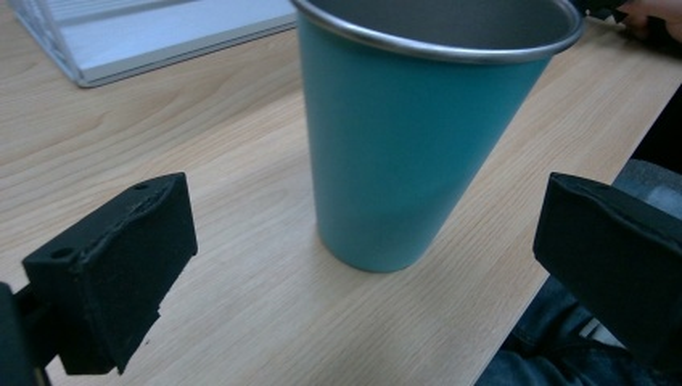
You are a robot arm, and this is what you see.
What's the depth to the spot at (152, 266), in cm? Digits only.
7.0
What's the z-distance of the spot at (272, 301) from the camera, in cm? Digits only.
15.2
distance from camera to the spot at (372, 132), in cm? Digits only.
10.1
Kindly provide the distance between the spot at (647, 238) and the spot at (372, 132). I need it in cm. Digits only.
6.5
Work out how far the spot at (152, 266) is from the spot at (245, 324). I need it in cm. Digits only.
8.3
